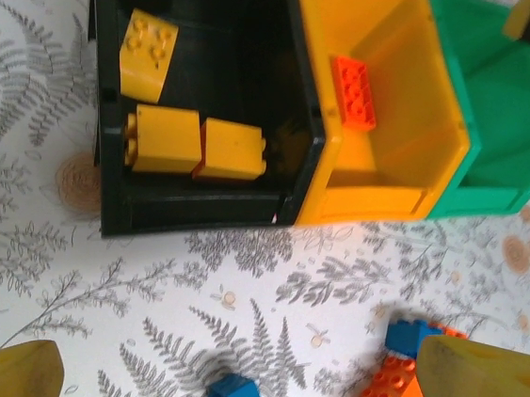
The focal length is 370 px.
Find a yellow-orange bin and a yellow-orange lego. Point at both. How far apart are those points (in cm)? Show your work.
Yellow-orange bin: pixel (389, 172), depth: about 30.6 cm
Yellow-orange lego: pixel (150, 39), depth: about 24.2 cm
Offset across the image: about 20.3 cm
Depth offset = 30.6 - 24.2 = 6.4 cm
Total distance = sqrt(offset across the image^2 + depth offset^2) = sqrt(20.3^2 + 6.4^2) = 21.3 cm
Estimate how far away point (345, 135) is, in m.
0.314
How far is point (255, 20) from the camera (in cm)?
25.7
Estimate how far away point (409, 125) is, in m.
0.285
